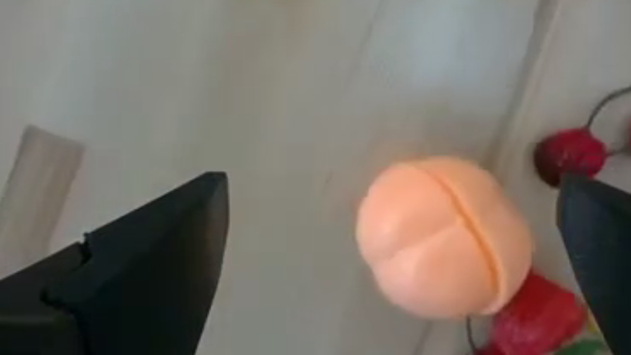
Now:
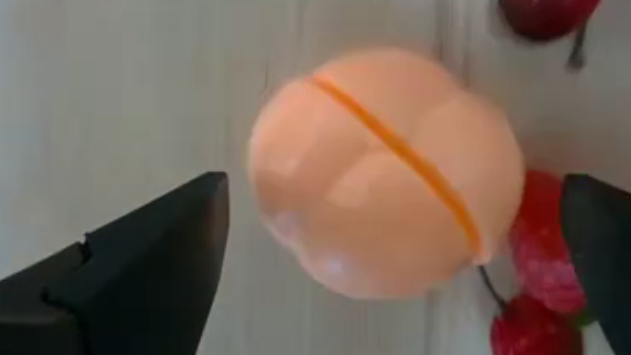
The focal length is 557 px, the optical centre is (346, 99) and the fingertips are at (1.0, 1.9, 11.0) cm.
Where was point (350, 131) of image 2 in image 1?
[442, 207]
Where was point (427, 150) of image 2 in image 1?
[486, 232]
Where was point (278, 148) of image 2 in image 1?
[386, 205]
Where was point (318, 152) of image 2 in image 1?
[415, 216]
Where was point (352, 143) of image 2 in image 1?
[442, 214]
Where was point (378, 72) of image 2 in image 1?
[464, 177]
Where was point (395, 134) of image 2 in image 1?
[469, 217]
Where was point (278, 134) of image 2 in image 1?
[388, 196]
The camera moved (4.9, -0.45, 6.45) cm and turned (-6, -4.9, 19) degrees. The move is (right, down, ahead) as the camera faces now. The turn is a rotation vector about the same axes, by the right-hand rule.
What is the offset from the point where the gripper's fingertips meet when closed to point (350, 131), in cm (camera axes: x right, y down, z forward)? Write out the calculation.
Same point in image 1: (442, 207)
Lens distortion: small
Corrected for the turn = (442, 207) rotated by (6, 4.9, -19) degrees = (511, 105)
Parallax in x = 511 - 350 = 161 px
Pixels from centre = 511 - 346 = 165 px
Depth = (focal length * move right - pixels from centre * move ahead) / parallax = (557 * 4.9 - 165 * 6.45) / 161 = (2729.3 - 1064.25) / 161 = 1665.05 / 161 = 10.3 cm
Right of the camera = (x - centre x) * depth / focal length = (350 - 346) * 10.3 / 557 = 0.1 cm
Down from the camera = (y - centre y) * depth / focal length = (131 - 99) * 10.3 / 557 = 0.6 cm
From the fingertips = (right, down, depth) - fingertips = (0.1, 0.6, 10.3) - (1.0, 1.9, 11.0) = (-0.9, -1.3, -0.7) cm
Is that point where the fingertips would close? maybe
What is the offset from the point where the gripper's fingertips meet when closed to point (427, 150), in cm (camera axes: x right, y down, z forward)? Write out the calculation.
Same point in image 1: (486, 232)
Lens distortion: small
Corrected for the turn = (486, 232) rotated by (6, 4.9, -19) degrees = (562, 115)
Parallax in x = 562 - 427 = 135 px
Pixels from centre = 562 - 346 = 216 px
Depth = (focal length * move right - pixels from centre * move ahead) / parallax = (557 * 4.9 - 216 * 6.45) / 135 = (2729.3 - 1393.2) / 135 = 1336.1 / 135 = 9.9 cm
Right of the camera = (x - centre x) * depth / focal length = (427 - 346) * 9.9 / 557 = 1.4 cm
Down from the camera = (y - centre y) * depth / focal length = (150 - 99) * 9.9 / 557 = 0.9 cm
From the fingertips = (right, down, depth) - fingertips = (1.4, 0.9, 9.9) - (1.0, 1.9, 11.0) = (0.4, -1.0, -1.1) cm
Is that point where the fingertips would close? maybe
